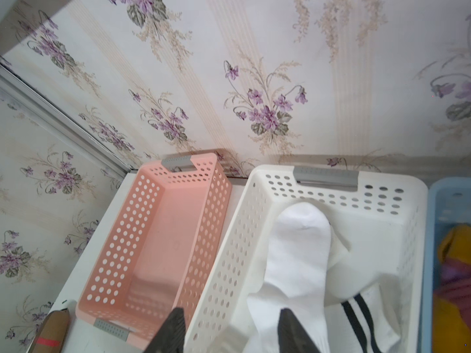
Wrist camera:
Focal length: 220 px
Centering the tool tip on the pink basket at (152, 269) calls for a sideways translation of 15.6 centimetres left.
To reach the white sock at (294, 285), the hand has to go right.
I need to move sideways to line up with the white basket at (377, 216), and the move is 20.3 centimetres right.
The camera is separated from the pink basket at (152, 269) by 44.8 centimetres.
From the viewpoint of this photo, the white sock at (294, 285) is 27.1 centimetres away.
